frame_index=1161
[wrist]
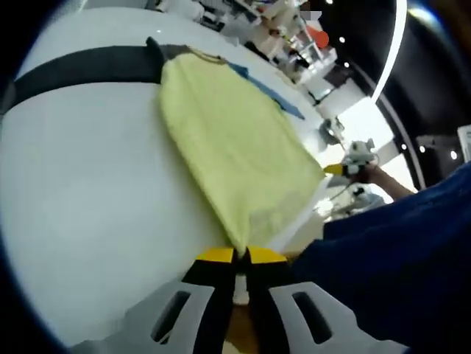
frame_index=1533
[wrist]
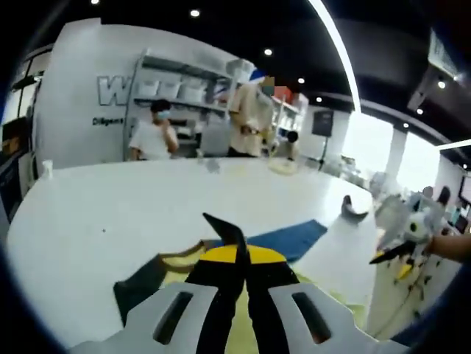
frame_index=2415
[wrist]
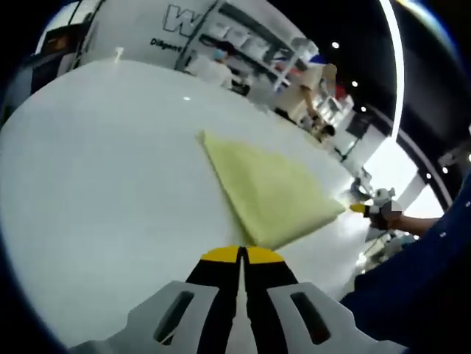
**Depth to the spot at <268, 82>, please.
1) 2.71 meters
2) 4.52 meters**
1

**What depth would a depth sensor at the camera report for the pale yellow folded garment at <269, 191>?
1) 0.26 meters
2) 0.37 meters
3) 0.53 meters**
1

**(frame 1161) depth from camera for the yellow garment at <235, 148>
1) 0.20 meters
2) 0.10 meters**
1

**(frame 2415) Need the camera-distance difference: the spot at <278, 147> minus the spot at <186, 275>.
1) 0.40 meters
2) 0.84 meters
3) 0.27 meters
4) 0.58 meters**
1

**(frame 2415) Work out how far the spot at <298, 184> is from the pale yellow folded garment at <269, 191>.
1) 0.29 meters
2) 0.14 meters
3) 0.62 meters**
2

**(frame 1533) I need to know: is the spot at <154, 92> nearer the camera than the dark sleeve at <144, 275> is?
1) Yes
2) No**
2

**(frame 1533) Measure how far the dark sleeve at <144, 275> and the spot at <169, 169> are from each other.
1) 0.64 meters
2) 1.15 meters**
1

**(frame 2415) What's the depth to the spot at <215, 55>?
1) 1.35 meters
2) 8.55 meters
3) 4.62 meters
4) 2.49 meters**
1

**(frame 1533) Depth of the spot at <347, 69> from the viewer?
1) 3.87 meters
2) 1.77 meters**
2

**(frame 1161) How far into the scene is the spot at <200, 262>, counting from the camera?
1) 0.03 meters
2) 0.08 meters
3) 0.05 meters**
2

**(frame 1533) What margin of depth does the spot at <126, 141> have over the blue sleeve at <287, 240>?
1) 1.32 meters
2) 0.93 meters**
1

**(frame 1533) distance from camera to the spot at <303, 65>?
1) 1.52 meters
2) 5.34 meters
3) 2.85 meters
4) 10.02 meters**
3

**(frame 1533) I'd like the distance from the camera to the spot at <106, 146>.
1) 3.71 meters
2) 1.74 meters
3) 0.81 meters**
2

